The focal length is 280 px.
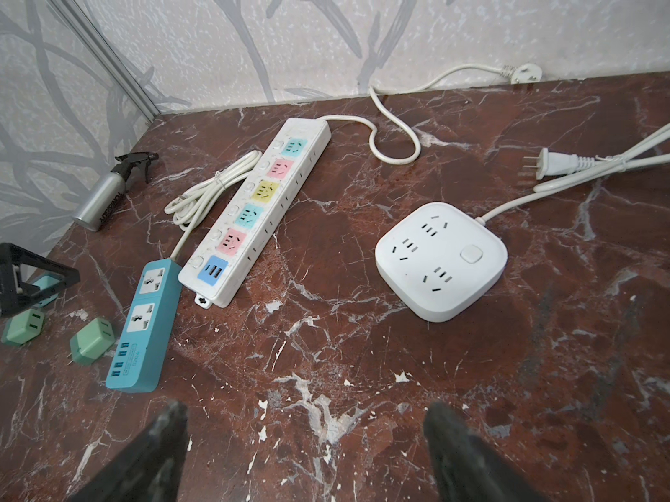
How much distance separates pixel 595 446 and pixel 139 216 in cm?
64.5

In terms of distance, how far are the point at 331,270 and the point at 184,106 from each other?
2.105 feet

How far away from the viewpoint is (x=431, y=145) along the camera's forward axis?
15.85 inches

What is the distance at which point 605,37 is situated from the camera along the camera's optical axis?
1.278ft

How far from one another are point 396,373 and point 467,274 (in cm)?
10.7

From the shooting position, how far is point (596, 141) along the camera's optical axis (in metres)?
0.34

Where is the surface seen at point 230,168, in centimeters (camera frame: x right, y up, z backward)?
(-17.9, 12.9, -45.9)

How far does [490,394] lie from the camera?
9.82 inches

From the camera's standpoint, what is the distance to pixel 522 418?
0.24 m

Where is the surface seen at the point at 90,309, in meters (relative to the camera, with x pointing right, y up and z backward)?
(-0.392, -0.088, -0.409)

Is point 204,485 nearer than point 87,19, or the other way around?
point 204,485

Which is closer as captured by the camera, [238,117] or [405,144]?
[405,144]

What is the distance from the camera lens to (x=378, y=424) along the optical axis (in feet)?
0.83

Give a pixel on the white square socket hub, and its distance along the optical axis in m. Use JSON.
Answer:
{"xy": [439, 265], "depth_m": 0.283}

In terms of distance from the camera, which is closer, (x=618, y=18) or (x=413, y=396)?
(x=413, y=396)

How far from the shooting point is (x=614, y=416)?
22.9cm

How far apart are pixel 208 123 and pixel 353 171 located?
0.39 m

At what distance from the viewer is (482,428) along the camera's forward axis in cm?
23.9
